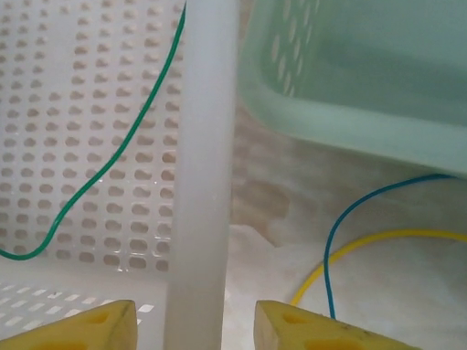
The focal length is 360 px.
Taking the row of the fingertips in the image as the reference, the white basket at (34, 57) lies above it.
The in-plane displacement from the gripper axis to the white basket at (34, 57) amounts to 105 mm to the left and 44 mm up.
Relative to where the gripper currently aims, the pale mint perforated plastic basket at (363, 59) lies 81 mm to the right and 51 mm up.
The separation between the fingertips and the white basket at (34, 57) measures 212 mm.
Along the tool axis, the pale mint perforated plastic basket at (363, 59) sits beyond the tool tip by 111 mm.
